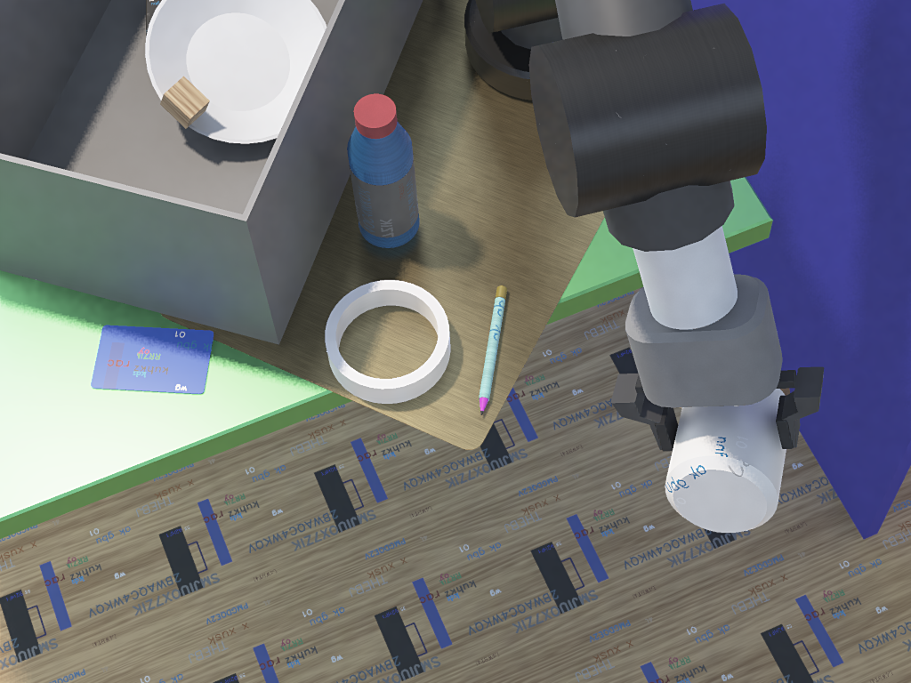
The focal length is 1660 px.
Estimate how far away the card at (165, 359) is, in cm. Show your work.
Physical span ≈ 8.6 cm
Edge pixels: (96, 356), (208, 362)
Span in pixels = sqrt((208 - 96)^2 + (362 - 356)^2) = 112 px
Distance from the camera = focal length * physical span / span in pixels = 1660 * 8.6 / 112 = 127.5 cm
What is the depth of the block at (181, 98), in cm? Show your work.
Physical span ≈ 3.1 cm
Edge pixels: (170, 88), (199, 116)
Span in pixels = sqrt((199 - 170)^2 + (116 - 88)^2) = 40 px
Distance from the camera = focal length * physical span / span in pixels = 1660 * 3.1 / 40 = 128.7 cm
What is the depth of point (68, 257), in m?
1.235
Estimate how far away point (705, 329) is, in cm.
98.0
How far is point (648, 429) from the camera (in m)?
2.192
